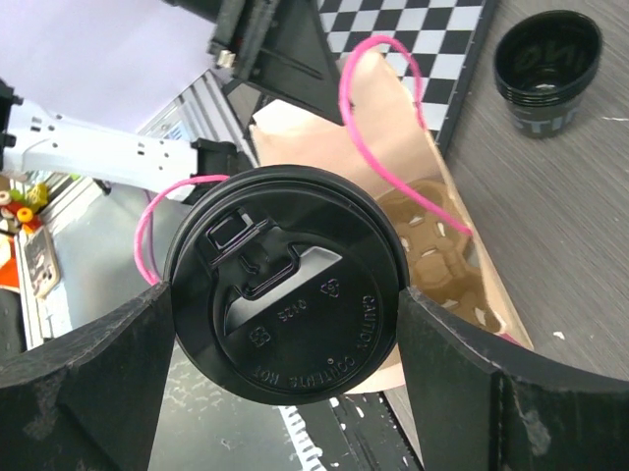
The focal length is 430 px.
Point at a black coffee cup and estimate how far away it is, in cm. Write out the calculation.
Pixel: (547, 54)
Edges: (497, 47), (584, 89)
Size in the image = sqrt((584 - 497)^2 + (89 - 47)^2) = 97 px
Actual size: about 9.2 cm
Depth = focal length * actual size / size in the image = 430 * 9.2 / 97 = 40.8 cm
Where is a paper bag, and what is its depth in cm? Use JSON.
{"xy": [296, 137], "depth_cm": 35.6}
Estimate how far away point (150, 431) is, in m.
0.118
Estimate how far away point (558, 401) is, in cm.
5.6
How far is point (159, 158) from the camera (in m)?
0.489
